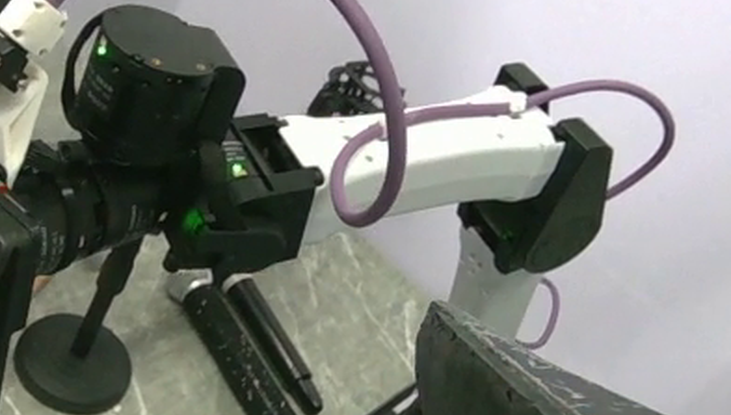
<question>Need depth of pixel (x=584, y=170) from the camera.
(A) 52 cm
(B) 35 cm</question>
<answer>(A)</answer>
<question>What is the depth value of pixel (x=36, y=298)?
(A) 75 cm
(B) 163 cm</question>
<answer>(A)</answer>
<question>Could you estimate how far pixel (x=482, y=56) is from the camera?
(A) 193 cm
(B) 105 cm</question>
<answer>(B)</answer>
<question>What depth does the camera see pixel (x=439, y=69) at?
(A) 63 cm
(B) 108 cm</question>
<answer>(B)</answer>
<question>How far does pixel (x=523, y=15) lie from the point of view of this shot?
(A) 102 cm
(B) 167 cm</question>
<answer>(A)</answer>
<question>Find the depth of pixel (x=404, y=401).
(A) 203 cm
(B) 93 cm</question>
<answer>(B)</answer>
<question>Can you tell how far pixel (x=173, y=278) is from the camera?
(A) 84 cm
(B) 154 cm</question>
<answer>(A)</answer>
